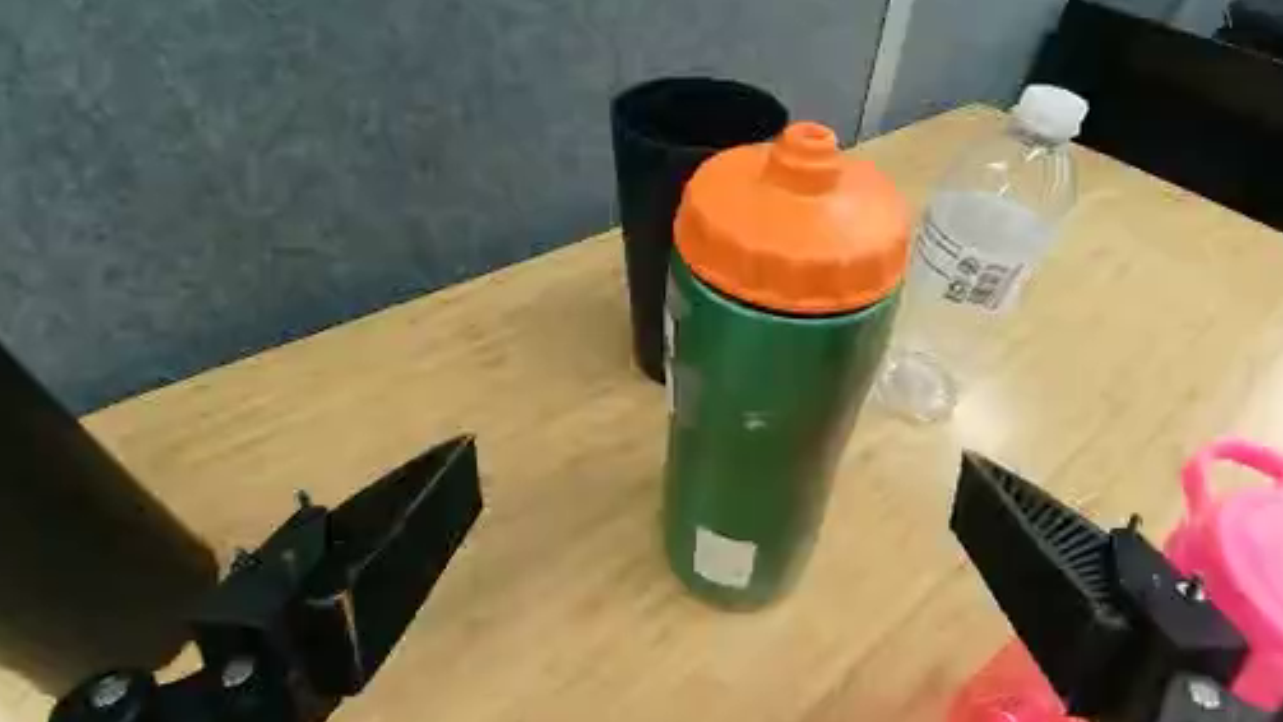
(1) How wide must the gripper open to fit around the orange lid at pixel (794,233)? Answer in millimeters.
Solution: 66
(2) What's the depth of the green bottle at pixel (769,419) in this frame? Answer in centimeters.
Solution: 18.7
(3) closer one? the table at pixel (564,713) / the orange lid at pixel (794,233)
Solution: orange lid
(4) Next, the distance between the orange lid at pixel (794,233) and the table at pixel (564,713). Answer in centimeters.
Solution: 22.3
